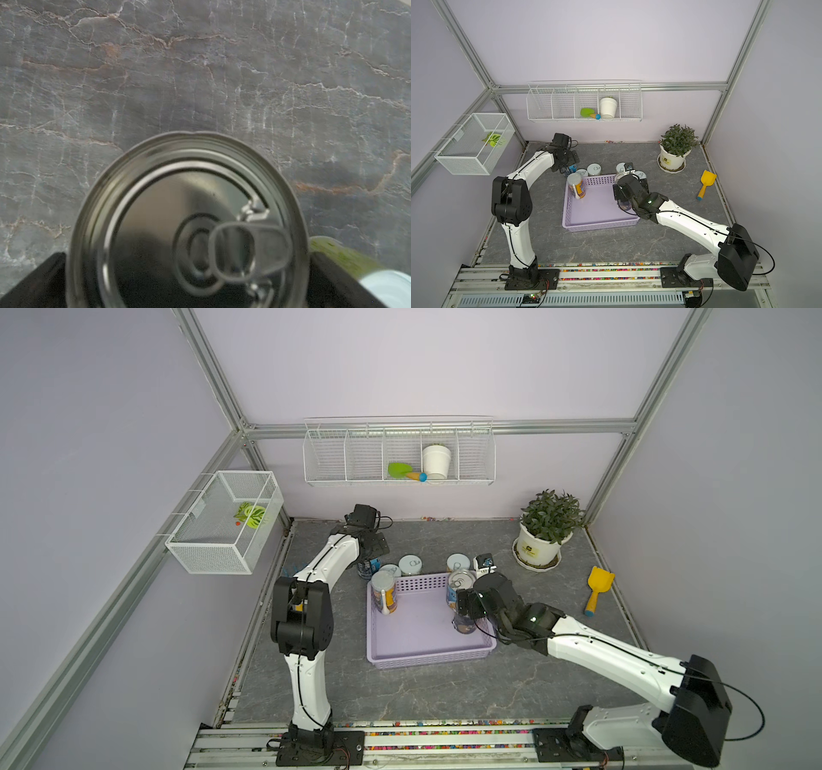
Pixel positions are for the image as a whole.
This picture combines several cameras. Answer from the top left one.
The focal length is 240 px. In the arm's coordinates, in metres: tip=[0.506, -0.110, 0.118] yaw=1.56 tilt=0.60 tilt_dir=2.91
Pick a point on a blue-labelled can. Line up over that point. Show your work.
Blue-labelled can: pixel (186, 244)
Spot straight below the gripper: (184, 264)
Gap right in the picture: about 0.000 m
Gap up in the picture: about 0.010 m
Picture right, in the arm's axes = (cos(yaw), sin(yaw)) = (cos(1.56), sin(1.56)) = (0.011, 1.000)
Picture up, in the arm's axes = (-sin(yaw), cos(yaw)) = (-1.000, 0.011)
Move = gap right * picture right + gap up * picture up = 0.000 * (0.011, 1.000) + 0.010 * (-1.000, 0.011) = (-0.010, 0.000) m
New position = tip + move = (0.506, -0.110) + (-0.010, 0.000) = (0.496, -0.110) m
Distance to move = sqrt((-0.010)^2 + 0.000^2) = 0.010 m
Lined up before moving (within 0.02 m)? 0.010 < 0.02, so yes
